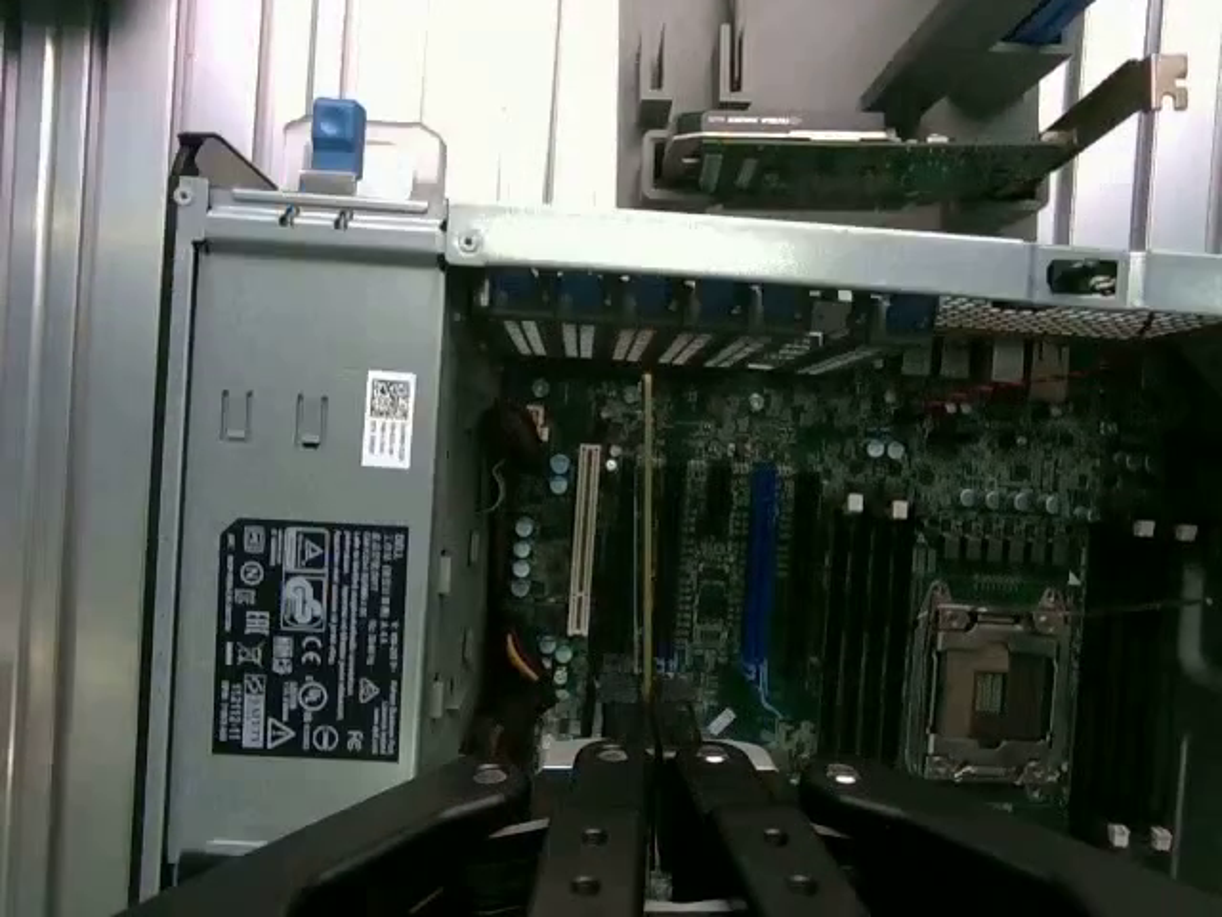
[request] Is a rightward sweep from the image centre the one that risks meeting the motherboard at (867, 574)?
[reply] Yes.
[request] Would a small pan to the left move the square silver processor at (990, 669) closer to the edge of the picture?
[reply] Yes.
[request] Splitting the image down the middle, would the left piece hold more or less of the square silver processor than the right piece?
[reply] Less.
